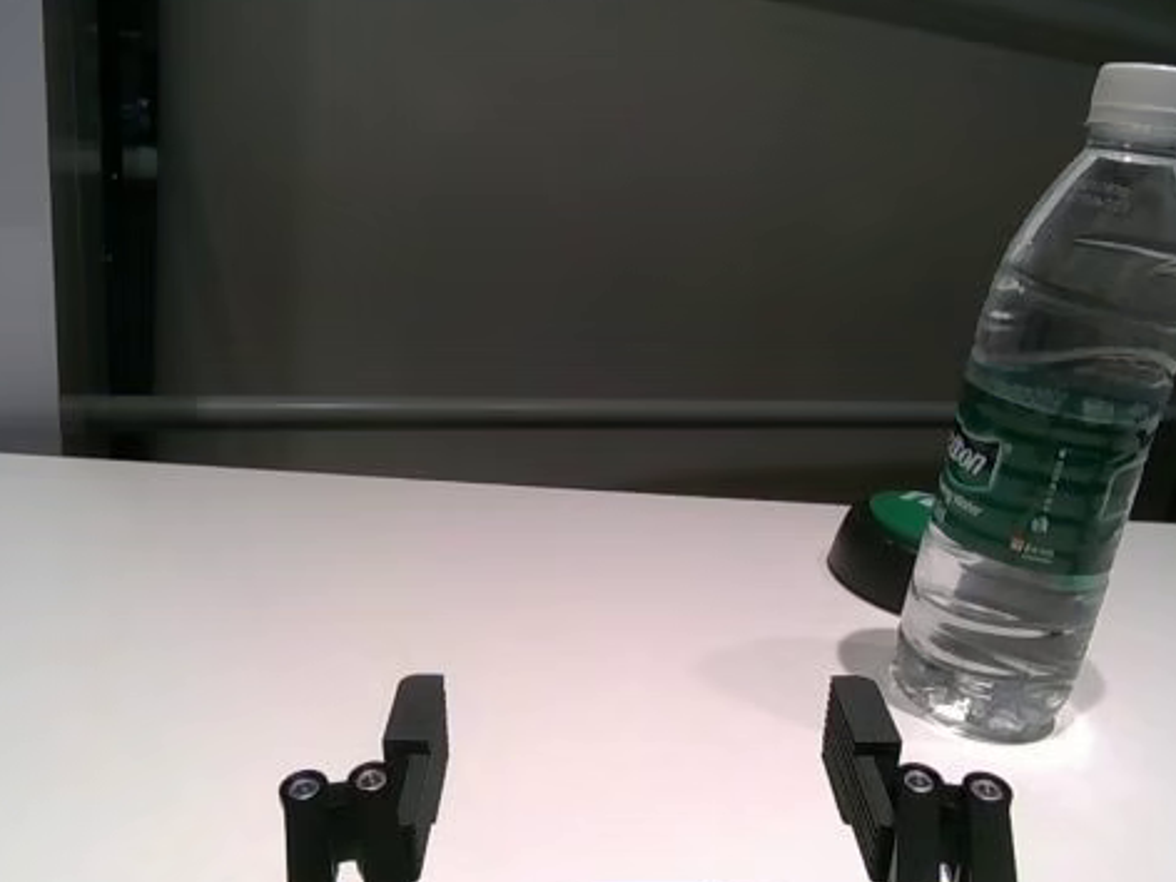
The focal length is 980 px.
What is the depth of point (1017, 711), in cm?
31.4
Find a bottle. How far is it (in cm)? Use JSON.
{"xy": [1085, 317], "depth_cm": 28.3}
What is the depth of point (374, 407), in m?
0.688
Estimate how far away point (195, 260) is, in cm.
79.1
